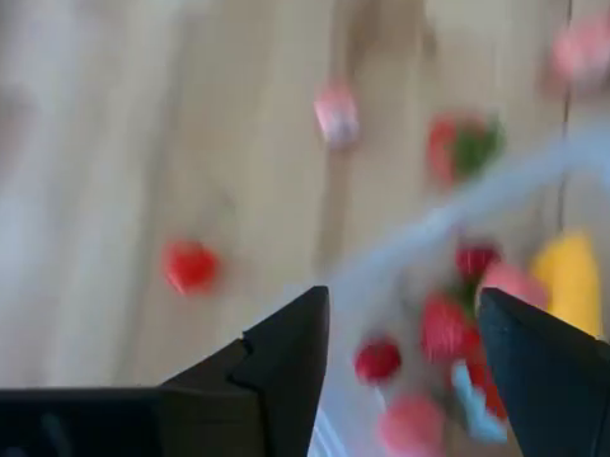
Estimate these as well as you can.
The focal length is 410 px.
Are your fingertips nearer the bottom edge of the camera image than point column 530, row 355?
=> No.
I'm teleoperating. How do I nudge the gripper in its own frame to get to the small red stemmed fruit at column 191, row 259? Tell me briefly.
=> It's 10.6 cm left, 3.3 cm down and 10.6 cm forward.
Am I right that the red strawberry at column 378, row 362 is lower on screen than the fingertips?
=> Yes.
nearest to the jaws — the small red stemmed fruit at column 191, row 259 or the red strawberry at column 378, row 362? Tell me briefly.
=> Looks like the red strawberry.
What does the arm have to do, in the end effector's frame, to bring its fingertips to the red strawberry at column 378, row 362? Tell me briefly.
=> Go 0.5 cm left, 8.0 cm down and 8.0 cm forward.
